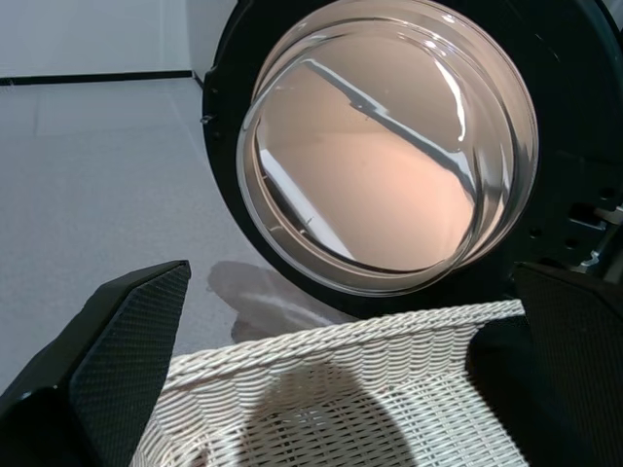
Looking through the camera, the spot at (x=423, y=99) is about 12.4 in away.
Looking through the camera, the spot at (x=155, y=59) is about 59.0 in away.
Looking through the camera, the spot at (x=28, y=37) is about 50.4 in away.
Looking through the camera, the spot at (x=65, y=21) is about 51.0 in away.
